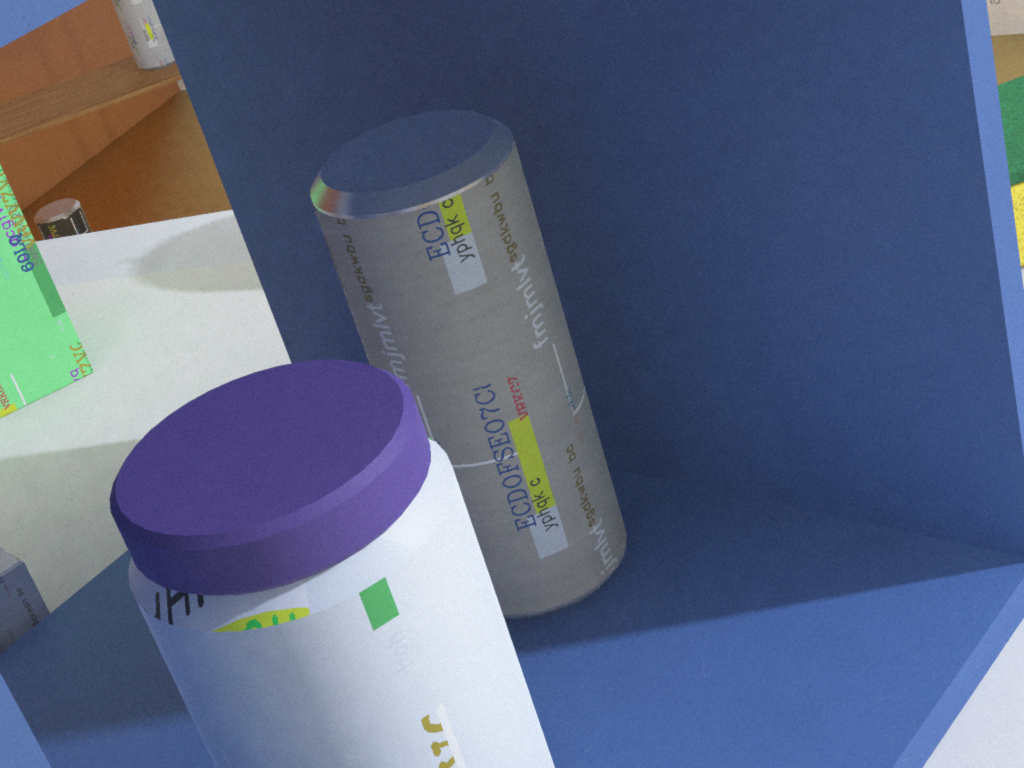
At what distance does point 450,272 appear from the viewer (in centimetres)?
41.9

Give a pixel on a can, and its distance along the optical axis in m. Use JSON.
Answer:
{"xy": [477, 343], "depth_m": 0.429}

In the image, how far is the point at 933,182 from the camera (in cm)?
39.8

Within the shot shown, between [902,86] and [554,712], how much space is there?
178mm

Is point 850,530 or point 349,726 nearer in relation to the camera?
point 349,726

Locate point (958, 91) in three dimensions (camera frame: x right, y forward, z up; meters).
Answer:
(0.099, 0.380, 0.065)

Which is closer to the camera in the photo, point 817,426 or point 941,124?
point 941,124

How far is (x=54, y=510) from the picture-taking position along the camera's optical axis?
0.622 m

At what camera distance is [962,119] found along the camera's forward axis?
38.4cm

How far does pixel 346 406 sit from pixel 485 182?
0.084 metres

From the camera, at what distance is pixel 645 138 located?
445 millimetres

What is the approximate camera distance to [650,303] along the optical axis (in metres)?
0.479

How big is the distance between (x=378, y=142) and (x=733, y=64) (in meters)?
0.092

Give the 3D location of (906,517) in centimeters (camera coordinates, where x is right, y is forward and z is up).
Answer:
(10.6, 46.4, -3.6)

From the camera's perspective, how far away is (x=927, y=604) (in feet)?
1.443

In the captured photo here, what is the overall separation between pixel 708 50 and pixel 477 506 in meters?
0.132

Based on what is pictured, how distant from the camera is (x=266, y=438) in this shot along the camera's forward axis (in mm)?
353

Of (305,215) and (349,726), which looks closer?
(349,726)
